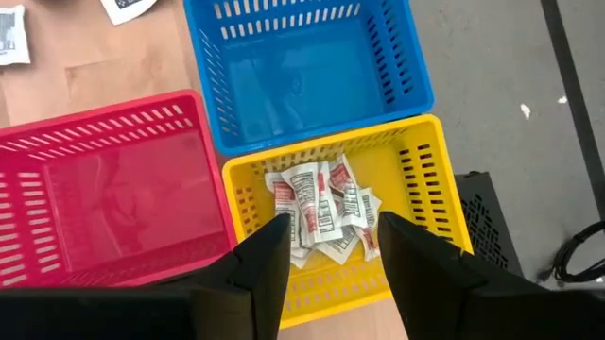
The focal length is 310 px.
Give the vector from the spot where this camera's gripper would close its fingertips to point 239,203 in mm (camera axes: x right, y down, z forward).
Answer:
(-53, 3, 95)

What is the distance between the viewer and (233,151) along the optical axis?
0.195m

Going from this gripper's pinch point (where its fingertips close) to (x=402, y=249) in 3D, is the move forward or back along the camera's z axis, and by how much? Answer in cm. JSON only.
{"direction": "back", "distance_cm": 2.5}

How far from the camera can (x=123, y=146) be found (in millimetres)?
241

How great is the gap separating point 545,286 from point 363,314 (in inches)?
47.87

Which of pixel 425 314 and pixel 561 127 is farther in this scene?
pixel 561 127

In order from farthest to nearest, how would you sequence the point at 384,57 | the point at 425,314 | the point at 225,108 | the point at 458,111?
the point at 458,111 > the point at 384,57 > the point at 225,108 > the point at 425,314

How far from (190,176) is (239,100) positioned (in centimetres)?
7.3

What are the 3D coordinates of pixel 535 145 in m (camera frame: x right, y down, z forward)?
(0.872, -0.096, 1.136)

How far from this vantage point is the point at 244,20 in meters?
0.233

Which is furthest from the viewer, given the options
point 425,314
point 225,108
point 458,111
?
point 458,111

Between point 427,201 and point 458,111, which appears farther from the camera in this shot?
point 458,111

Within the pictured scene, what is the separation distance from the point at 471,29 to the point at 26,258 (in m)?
1.377

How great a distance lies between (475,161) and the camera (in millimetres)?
1109

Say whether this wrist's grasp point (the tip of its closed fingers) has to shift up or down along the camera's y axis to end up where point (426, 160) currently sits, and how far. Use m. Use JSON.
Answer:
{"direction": "up", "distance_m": 0.027}

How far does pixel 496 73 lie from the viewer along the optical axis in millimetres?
1140

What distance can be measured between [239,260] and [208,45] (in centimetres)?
19.3

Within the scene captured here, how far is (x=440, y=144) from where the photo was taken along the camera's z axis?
0.684 feet

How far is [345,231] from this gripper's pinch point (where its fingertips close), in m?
0.142

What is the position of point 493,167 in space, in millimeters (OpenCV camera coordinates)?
(700, -14, 1115)

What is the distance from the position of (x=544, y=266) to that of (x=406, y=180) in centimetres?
120.7

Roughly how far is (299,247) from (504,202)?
1140mm

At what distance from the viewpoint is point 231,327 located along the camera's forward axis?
4.7 centimetres

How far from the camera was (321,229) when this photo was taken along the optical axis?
238 mm

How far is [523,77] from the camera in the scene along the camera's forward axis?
45.25 inches

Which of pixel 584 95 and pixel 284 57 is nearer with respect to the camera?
pixel 284 57

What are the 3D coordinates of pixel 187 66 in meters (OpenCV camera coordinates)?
(-0.096, -0.087, 0.252)
